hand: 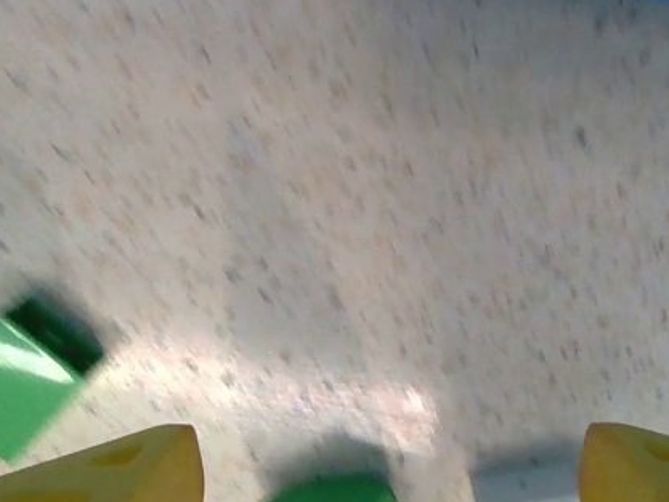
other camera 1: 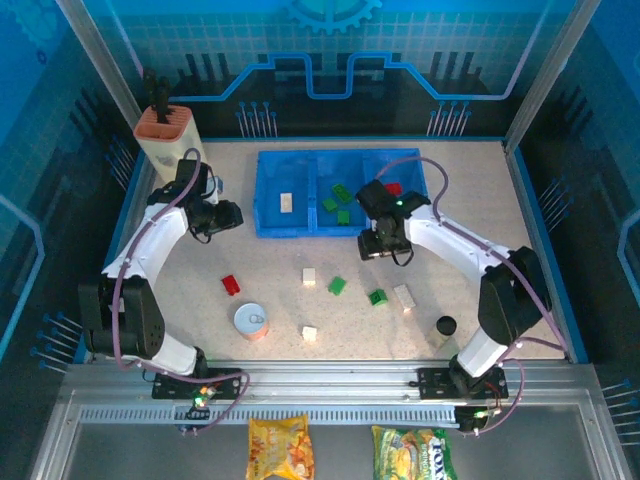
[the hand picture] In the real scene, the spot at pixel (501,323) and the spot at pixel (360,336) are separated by 4.4 cm, point to point.
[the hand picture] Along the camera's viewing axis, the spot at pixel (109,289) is 19.7 cm out.
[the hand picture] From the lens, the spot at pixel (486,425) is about 20.0 cm away.
